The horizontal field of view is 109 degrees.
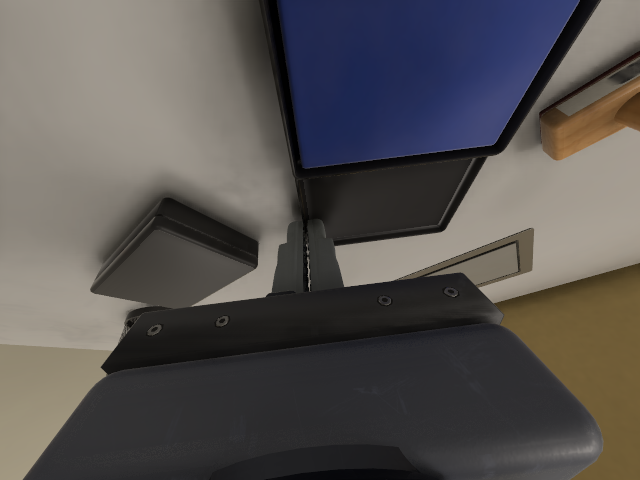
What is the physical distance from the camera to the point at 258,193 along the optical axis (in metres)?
0.144

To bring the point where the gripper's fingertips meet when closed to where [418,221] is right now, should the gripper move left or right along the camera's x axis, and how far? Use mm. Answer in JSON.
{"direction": "right", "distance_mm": 86}

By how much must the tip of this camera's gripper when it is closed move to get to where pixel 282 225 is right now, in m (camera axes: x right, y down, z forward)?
(-0.019, -0.005, 0.008)

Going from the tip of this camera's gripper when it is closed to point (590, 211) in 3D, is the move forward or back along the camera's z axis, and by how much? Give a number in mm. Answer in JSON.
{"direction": "forward", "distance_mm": 40}

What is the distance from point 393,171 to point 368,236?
0.197 feet

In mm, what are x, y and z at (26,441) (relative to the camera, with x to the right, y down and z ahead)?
(-1761, 1209, 1366)

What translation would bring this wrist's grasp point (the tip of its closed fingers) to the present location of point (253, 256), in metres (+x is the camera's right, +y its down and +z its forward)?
(-0.040, 0.018, 0.006)

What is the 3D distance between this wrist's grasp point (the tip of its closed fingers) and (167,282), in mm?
112

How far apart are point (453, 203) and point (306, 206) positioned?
10.5cm

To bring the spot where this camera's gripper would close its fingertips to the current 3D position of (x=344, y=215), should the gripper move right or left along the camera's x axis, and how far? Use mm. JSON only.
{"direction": "right", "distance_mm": 27}

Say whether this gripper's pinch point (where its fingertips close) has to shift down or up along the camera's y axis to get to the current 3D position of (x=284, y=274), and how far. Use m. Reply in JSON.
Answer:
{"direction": "down", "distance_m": 0.022}

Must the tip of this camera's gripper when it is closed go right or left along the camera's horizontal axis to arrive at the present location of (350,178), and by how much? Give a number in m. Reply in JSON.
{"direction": "right", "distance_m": 0.028}

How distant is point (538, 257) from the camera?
0.271 meters

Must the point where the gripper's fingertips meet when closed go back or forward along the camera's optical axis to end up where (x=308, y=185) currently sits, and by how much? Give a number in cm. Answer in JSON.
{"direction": "back", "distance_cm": 2.6}

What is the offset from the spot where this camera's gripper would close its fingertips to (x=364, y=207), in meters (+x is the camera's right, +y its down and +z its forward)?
(0.040, -0.017, -0.006)

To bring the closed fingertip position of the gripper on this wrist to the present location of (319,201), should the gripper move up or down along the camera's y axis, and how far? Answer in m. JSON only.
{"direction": "up", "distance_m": 0.020}

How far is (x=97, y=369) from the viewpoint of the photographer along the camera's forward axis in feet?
5.652

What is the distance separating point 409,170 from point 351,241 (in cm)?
6.8

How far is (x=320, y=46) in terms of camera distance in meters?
0.077

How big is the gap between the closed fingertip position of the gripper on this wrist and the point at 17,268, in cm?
22.7
